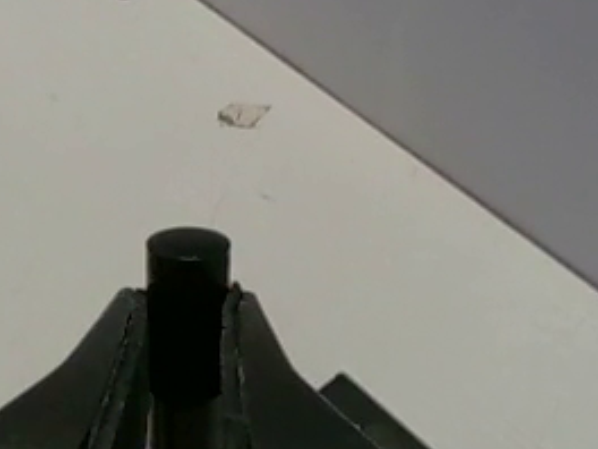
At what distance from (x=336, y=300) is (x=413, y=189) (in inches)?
3.42

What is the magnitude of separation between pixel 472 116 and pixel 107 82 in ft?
0.788

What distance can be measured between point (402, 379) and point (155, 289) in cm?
29.9

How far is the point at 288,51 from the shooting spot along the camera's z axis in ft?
1.857

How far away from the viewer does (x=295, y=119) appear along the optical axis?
0.537 m

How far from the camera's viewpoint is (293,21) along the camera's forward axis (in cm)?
54.5

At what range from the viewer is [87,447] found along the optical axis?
8.3 centimetres

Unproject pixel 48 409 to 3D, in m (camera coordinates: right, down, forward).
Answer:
(-0.027, 0.020, 0.093)

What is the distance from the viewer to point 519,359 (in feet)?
1.384

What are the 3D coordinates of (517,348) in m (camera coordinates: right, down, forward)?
(0.102, 0.058, 0.427)

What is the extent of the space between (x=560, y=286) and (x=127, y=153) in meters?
0.252

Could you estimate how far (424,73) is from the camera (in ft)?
1.548

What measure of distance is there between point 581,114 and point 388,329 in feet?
0.435

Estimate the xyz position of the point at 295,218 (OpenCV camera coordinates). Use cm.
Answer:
(-0.3, -0.3, 48.4)

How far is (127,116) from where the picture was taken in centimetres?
54.4

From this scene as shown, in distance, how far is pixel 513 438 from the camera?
39.6 centimetres

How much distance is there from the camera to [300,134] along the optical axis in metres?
0.528
